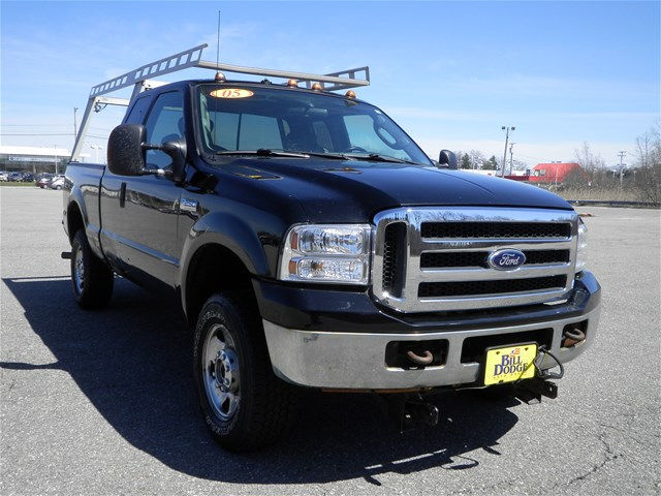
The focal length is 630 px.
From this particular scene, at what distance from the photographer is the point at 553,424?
12.3ft

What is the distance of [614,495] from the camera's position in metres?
2.95

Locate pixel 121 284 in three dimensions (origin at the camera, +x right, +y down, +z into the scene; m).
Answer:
(-2.59, 0.45, 7.77)

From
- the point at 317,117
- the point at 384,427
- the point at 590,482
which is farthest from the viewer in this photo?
the point at 317,117

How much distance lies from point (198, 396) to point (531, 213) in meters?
2.02

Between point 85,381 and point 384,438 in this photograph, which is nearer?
point 384,438

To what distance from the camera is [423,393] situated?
2.96 metres

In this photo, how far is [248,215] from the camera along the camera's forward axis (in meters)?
3.03

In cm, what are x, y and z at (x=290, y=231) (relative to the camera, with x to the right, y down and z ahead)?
(-17, -7, 275)

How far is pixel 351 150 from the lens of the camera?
14.1 feet

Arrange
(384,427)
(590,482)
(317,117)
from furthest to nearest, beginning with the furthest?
(317,117), (384,427), (590,482)

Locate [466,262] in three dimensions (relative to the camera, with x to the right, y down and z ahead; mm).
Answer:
(623, 69, 2881)

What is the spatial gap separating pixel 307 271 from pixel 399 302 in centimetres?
42

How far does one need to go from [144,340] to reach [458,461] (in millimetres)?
3051

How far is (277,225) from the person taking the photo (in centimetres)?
282

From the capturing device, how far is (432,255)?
2805 mm

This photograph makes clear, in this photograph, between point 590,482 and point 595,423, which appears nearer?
point 590,482

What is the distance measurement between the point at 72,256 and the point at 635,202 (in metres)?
46.4

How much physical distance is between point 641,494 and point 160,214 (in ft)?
10.3

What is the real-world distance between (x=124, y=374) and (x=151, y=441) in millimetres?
1190

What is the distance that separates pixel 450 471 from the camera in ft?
10.3

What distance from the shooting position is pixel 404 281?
8.95 feet

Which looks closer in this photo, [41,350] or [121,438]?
[121,438]
